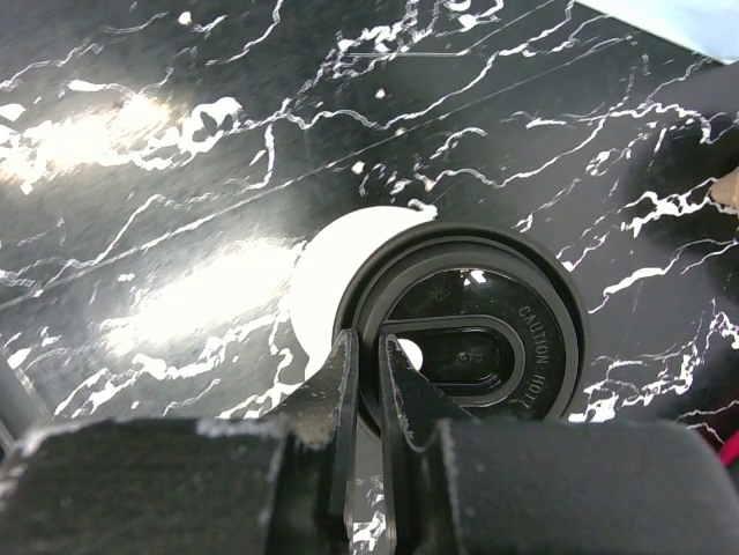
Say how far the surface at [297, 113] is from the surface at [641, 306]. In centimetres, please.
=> 28.5 cm
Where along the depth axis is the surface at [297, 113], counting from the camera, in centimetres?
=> 28.8 cm
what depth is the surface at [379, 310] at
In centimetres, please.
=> 14.0 cm
